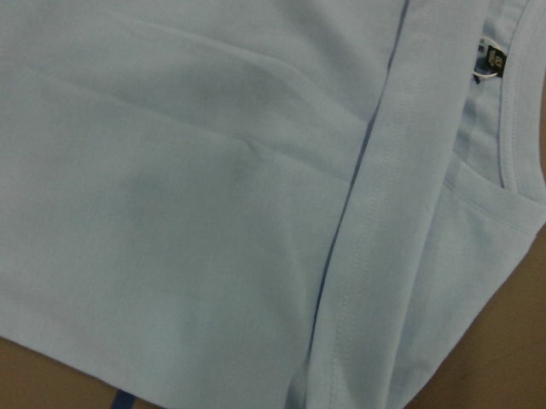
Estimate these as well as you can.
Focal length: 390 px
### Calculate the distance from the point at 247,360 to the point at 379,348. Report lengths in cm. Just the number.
6.7

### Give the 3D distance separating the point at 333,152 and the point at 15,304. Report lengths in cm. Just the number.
18.6

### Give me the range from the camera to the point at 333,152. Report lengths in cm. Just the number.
22.4

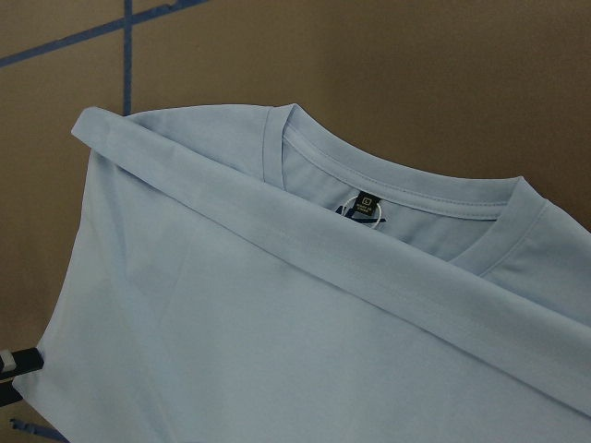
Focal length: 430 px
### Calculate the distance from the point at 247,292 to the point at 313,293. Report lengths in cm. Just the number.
5.6

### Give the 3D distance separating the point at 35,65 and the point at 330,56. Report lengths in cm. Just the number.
33.8

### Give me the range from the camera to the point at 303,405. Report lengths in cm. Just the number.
30.8

